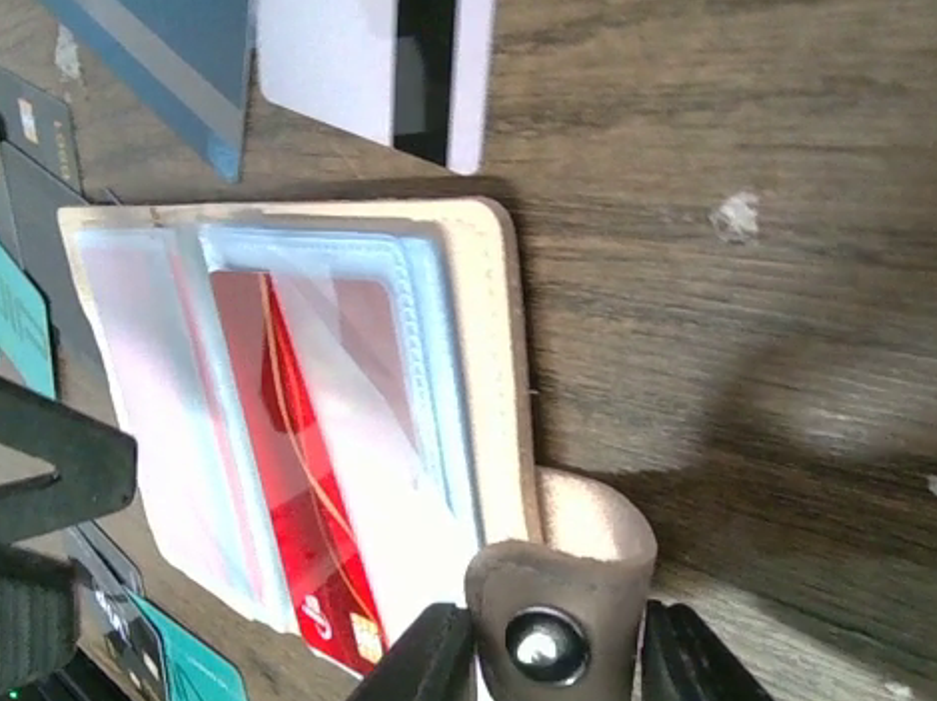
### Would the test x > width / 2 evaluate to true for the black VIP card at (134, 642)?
no

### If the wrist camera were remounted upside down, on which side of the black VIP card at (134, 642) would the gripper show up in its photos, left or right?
left

